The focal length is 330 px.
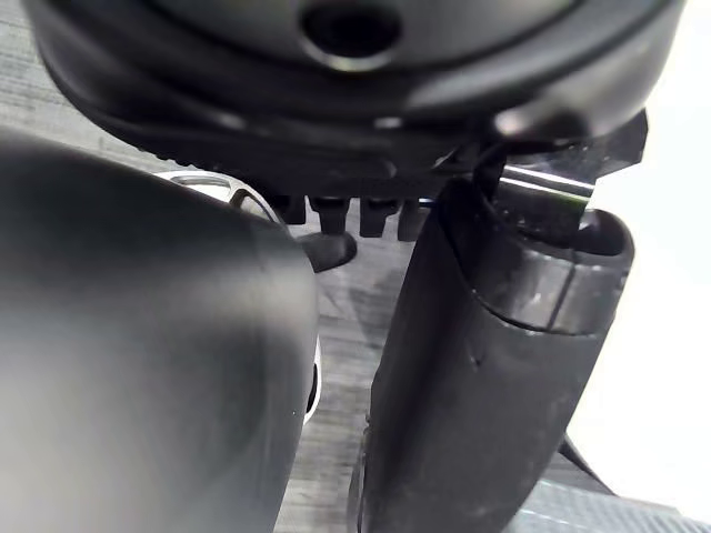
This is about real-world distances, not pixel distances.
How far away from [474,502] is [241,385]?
0.050 metres

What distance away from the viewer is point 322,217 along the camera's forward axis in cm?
12.3

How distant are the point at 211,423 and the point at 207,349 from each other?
0.014 m

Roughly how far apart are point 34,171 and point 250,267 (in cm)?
3.6

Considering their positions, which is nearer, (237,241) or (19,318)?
(19,318)

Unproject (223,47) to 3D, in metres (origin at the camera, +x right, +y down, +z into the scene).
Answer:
(-0.018, -0.029, 0.041)

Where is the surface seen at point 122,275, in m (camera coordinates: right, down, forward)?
(-0.038, -0.001, 0.051)

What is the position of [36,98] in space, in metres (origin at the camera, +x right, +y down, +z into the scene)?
(-0.548, -0.304, 0.529)

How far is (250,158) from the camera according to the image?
6.0 centimetres

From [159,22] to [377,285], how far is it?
0.596 meters

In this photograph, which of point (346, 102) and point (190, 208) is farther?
point (190, 208)

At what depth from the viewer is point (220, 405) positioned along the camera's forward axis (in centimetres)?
6.2

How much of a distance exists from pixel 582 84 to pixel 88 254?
0.073 meters

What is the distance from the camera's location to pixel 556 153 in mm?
53

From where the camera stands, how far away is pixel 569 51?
0.039 m

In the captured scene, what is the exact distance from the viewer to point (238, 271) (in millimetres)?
70

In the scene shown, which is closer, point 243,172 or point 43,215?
point 43,215

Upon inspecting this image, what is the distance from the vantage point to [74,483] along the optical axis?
44 mm

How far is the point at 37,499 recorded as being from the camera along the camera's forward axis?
0.130 ft

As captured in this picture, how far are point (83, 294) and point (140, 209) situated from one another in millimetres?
18

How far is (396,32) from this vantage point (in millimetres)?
39
